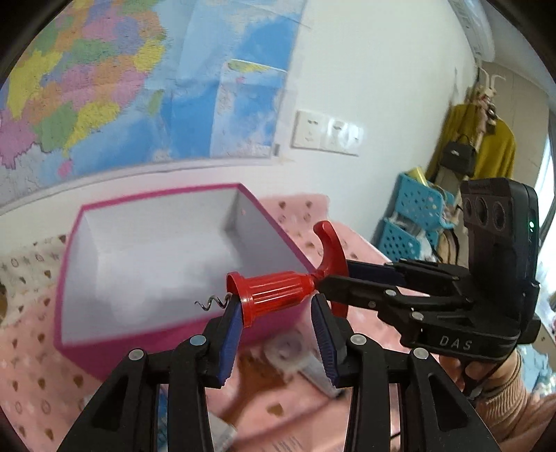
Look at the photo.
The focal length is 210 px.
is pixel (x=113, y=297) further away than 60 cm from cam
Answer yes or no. No
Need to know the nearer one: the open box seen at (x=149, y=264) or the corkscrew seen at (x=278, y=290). The corkscrew
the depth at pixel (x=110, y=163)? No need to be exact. Roughly 25 cm
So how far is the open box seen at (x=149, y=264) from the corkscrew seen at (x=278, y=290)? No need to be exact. Roughly 29 cm
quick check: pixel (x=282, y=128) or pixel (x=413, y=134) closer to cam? Pixel (x=282, y=128)
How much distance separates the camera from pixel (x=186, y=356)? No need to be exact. Roughly 7 cm
